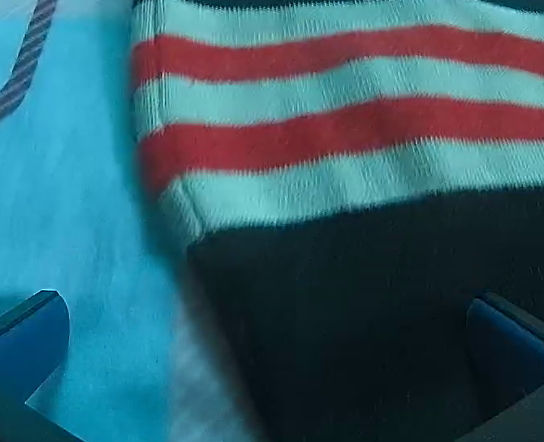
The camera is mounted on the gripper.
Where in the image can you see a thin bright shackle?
I can't find the thin bright shackle in this picture.

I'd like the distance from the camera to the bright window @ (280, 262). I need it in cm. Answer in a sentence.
I can't find the bright window in this picture.

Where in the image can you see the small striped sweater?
(433, 46)

